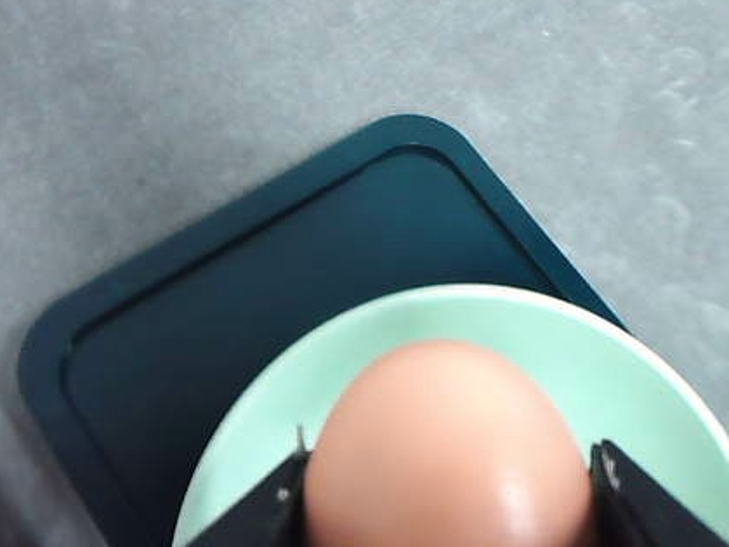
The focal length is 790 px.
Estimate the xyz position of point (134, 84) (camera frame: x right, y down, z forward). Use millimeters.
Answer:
(-82, -69, 300)

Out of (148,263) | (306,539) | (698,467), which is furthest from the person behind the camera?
(148,263)

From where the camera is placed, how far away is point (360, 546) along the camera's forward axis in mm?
101

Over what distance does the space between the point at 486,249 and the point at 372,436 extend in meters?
0.174

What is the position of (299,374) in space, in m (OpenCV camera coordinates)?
(-0.016, 0.025, 0.196)

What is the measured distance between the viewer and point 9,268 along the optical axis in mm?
270

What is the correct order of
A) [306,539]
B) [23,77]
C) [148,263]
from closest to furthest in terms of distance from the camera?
1. [306,539]
2. [148,263]
3. [23,77]

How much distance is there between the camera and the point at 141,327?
259mm

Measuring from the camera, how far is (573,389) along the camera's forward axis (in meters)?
0.212

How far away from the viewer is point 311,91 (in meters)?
0.300

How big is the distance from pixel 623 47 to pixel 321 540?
265 millimetres

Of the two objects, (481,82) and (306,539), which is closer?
(306,539)

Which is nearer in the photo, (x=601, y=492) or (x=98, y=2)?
(x=601, y=492)

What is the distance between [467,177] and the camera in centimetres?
27.8

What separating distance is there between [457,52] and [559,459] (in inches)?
9.06

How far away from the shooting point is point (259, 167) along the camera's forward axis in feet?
0.940

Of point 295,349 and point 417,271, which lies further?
point 417,271

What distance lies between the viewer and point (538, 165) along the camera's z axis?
0.288 metres

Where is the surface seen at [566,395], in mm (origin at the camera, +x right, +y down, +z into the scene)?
(56, 34, 214)

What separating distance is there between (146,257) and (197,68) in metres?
0.081

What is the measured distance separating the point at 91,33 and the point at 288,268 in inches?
4.80

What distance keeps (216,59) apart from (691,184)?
0.606ft

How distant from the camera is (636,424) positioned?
20.4 cm
